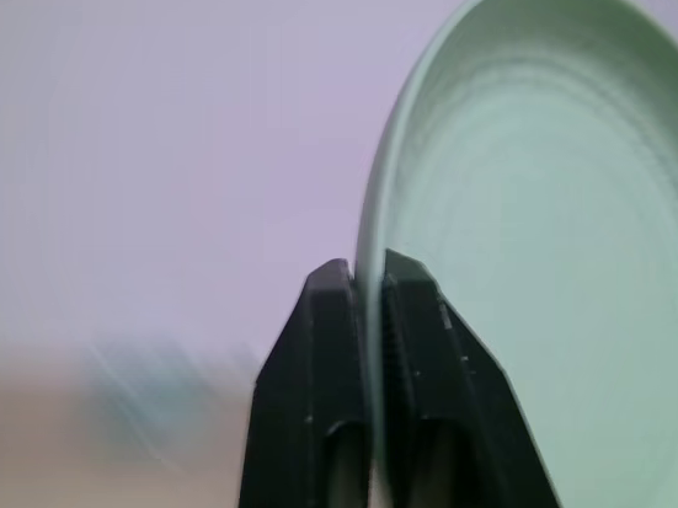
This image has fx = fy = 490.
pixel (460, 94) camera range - 13.0 cm
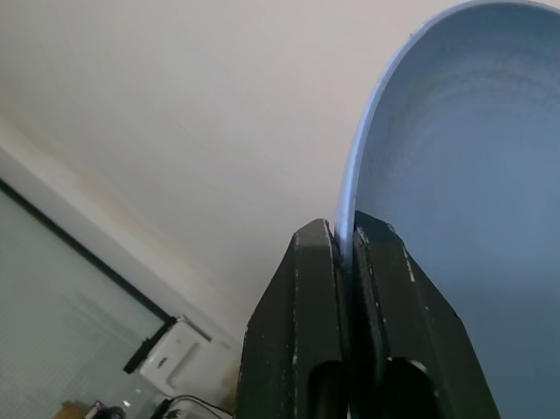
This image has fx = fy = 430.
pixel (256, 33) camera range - 78.4 cm
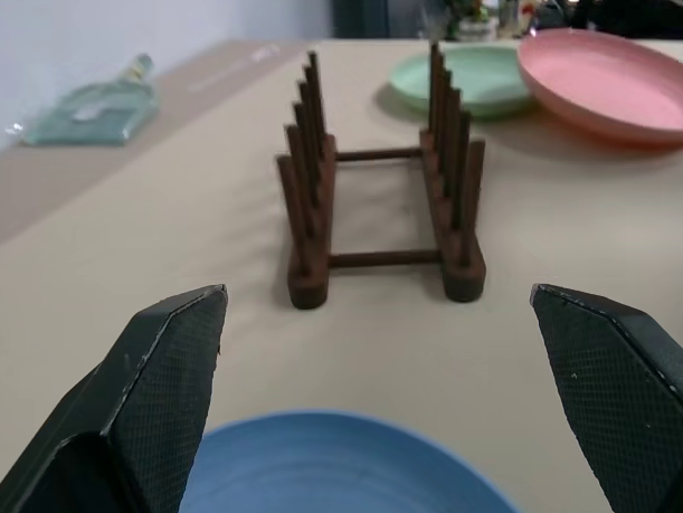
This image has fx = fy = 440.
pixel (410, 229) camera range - 32.3 cm
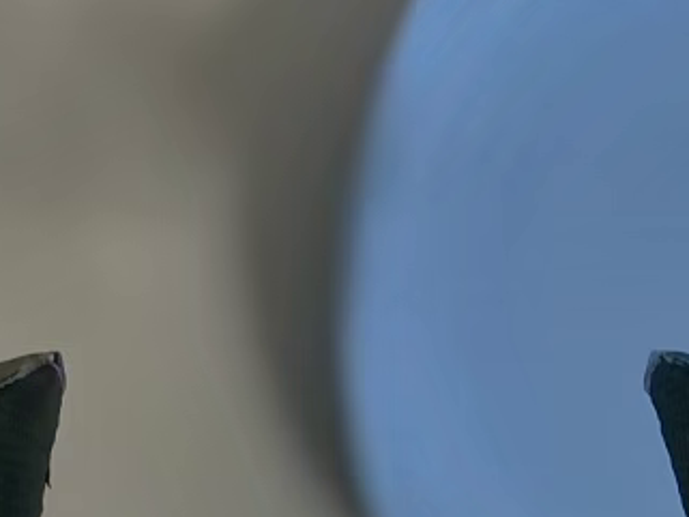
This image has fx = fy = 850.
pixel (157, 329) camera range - 13.2 cm
